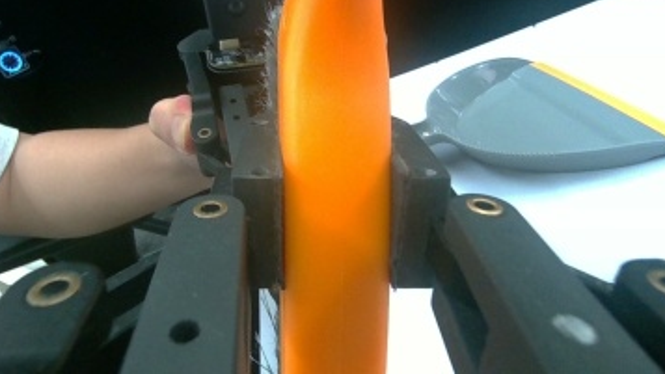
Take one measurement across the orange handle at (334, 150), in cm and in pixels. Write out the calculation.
Physical size ≈ 2.2 cm
Edge pixels: (282, 151), (390, 150)
Size in the image = sqrt((390 - 282)^2 + (151 - 150)^2) = 108 px
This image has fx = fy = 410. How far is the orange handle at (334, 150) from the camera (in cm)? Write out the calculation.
Distance = focal length * physical size / size in the image = 410 * 2.2 / 108 = 8.4 cm
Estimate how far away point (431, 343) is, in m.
0.231
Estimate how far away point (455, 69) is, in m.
0.475
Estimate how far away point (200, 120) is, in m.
0.155
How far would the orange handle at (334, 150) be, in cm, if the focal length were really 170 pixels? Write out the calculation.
Distance = focal length * physical size / size in the image = 170 * 2.2 / 108 = 3.5 cm
